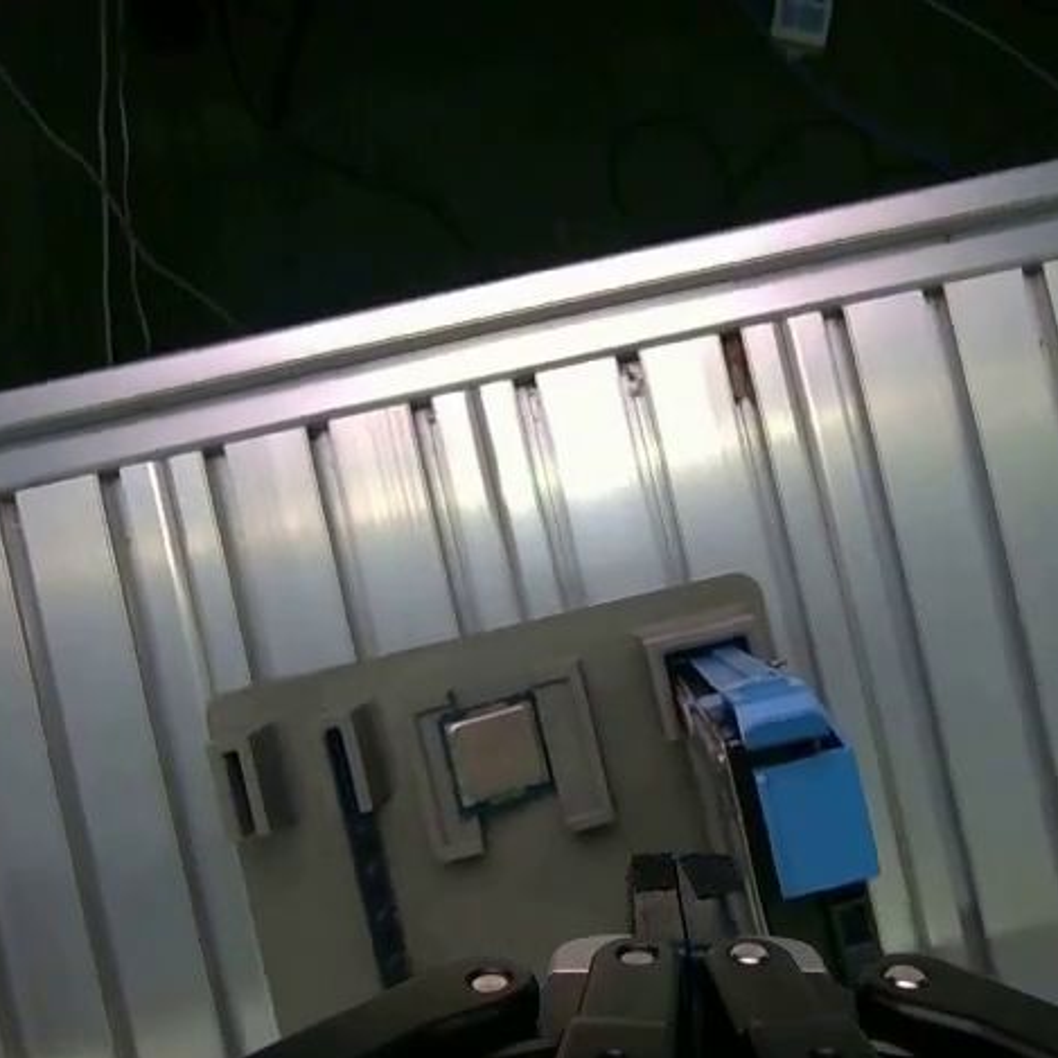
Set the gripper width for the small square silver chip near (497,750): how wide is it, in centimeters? 3.2 cm.
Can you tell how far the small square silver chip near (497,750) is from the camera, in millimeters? 316 mm.
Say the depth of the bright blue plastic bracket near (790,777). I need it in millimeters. 176 mm.
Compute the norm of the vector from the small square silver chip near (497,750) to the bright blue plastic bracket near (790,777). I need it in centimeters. 16.1 cm.
